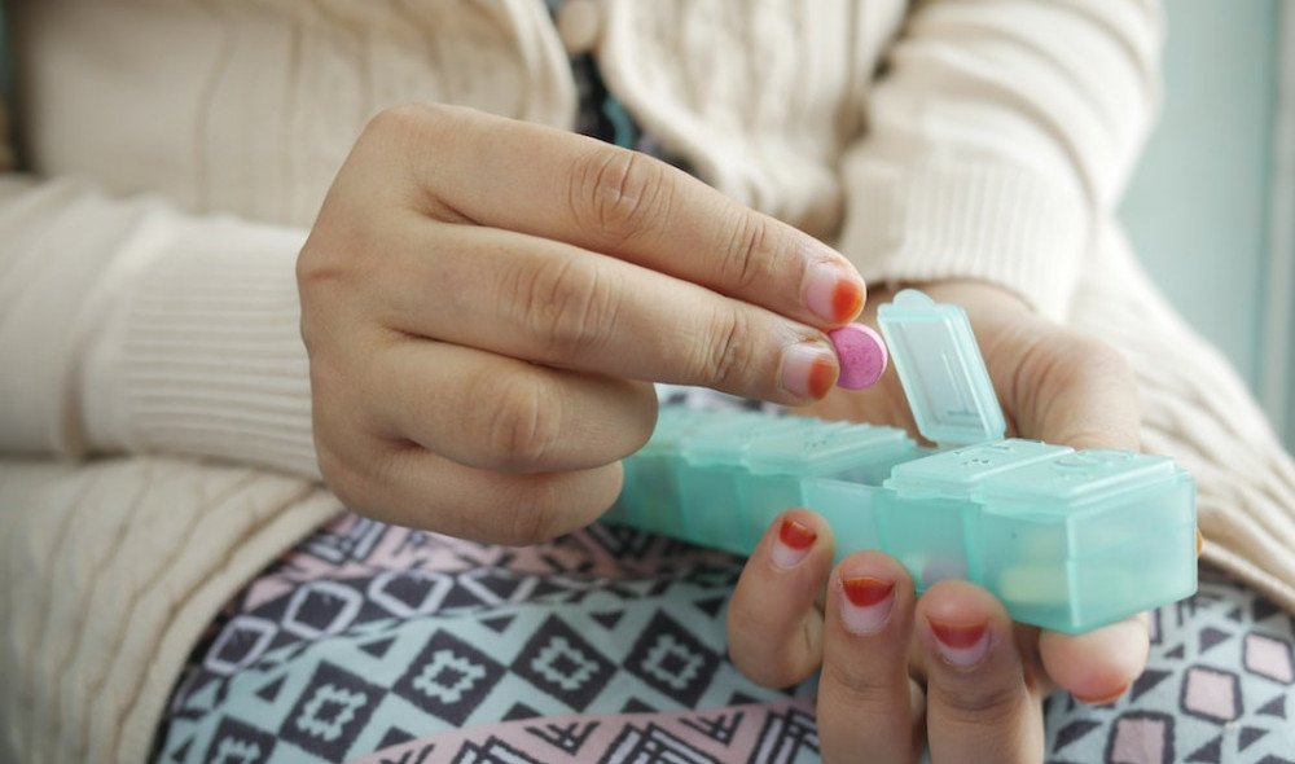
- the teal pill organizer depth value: 272 millimeters
